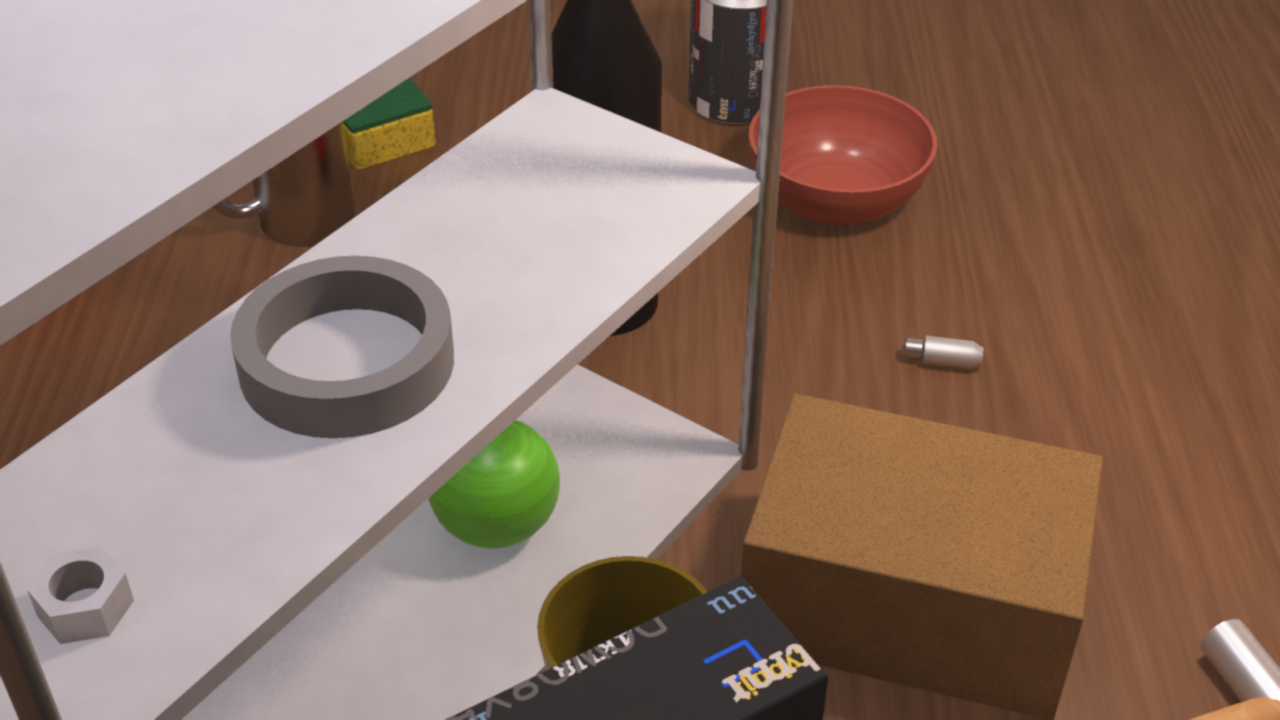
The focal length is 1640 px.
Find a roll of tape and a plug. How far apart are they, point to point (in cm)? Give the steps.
Roll of tape: pixel (352, 397), depth ~ 70.1 cm
Plug: pixel (944, 352), depth ~ 106.0 cm
Offset across the image ~ 32.1 cm
Depth offset = 106.0 - 70.1 = 35.9 cm
Distance = sqrt(offset across the image**2 + depth offset**2) = sqrt(32.1**2 + 35.9**2) = 48.2 cm
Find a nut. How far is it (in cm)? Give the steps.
Position in the image: (74, 579)
Edge pixels: (73, 551), (88, 639)
Size in the image = sqrt((88 - 73)**2 + (639 - 551)**2) = 89 px
Physical size ~ 3.6 cm
Depth = focal length * physical size / size in the image = 1640 * 3.6 / 89 = 66.3 cm
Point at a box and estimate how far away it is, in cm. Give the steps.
Position in the image: (926, 552)
Edge pixels: (754, 512), (1086, 590)
Size in the image = sqrt((1086 - 754)**2 + (590 - 512)**2) = 341 px
Physical size ~ 17.2 cm
Depth = focal length * physical size / size in the image = 1640 * 17.2 / 341 = 82.7 cm
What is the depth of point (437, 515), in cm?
91.5
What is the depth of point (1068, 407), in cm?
104.5
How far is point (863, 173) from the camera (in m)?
1.224
